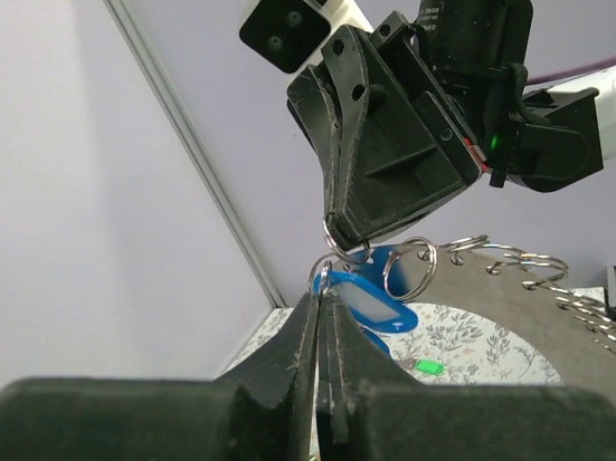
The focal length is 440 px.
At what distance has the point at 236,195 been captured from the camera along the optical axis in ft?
3.349

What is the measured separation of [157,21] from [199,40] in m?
0.102

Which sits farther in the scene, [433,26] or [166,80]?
[166,80]

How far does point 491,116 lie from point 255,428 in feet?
0.975

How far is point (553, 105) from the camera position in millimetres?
301

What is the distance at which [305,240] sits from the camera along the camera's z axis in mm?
992

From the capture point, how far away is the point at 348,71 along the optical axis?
20.7 centimetres

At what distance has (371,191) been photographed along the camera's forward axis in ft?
0.569

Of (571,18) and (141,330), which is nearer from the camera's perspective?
(571,18)

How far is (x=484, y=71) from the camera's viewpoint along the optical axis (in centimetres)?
27.4

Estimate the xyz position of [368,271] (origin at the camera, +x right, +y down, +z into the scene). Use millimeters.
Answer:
(22, 15, 157)

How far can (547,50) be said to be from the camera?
1.966ft

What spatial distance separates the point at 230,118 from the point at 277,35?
0.693m

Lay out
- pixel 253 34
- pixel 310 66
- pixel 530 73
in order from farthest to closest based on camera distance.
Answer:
pixel 530 73, pixel 253 34, pixel 310 66

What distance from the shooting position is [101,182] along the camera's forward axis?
0.810m

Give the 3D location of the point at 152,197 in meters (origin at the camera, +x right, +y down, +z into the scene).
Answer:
(-0.312, -0.067, 0.892)

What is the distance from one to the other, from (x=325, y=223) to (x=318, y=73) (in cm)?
10.5

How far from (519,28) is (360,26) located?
11.4cm

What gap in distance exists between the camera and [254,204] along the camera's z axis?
100.9 cm

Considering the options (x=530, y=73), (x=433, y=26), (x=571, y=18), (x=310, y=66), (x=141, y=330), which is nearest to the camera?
(x=310, y=66)

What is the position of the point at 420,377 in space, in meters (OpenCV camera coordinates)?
(0.179, 0.234, 0.671)

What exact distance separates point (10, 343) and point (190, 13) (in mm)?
645

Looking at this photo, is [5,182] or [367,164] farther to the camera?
[5,182]
